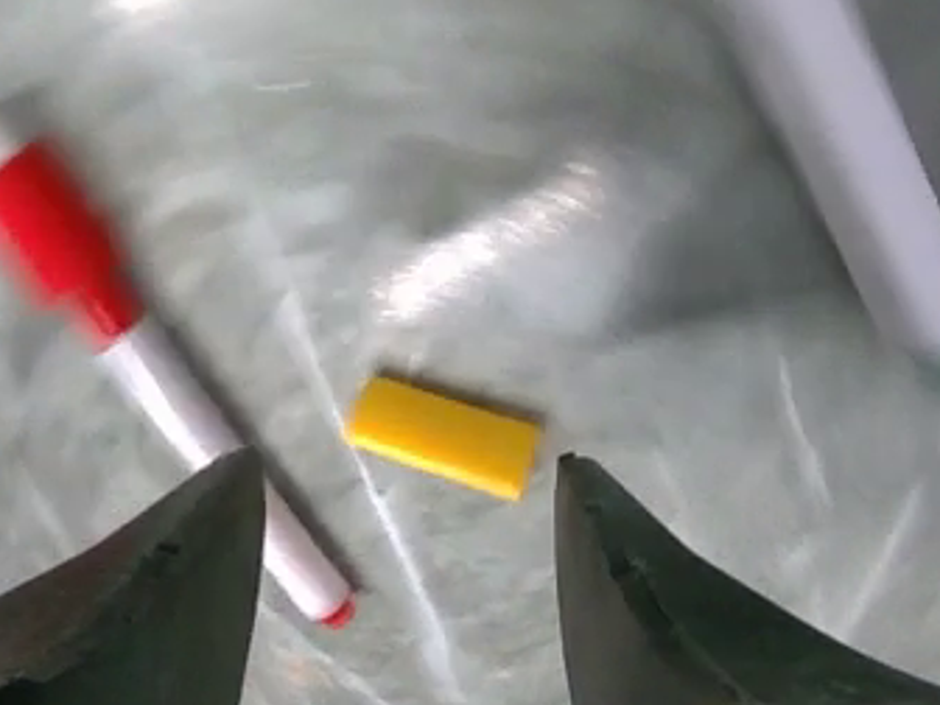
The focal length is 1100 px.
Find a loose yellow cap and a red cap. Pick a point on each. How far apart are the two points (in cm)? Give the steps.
Loose yellow cap: pixel (443, 432), depth ≈ 17.7 cm
Red cap: pixel (48, 228), depth ≈ 17.2 cm
Difference across the image ≈ 7.0 cm
Depth difference = 17.7 − 17.2 = 0.5 cm
Distance = √(difference across the image² + depth difference²) = √(7.0² + 0.5²) = 7.0 cm
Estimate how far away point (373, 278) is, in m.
0.174
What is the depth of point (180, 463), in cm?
21.0
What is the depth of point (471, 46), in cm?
14.7
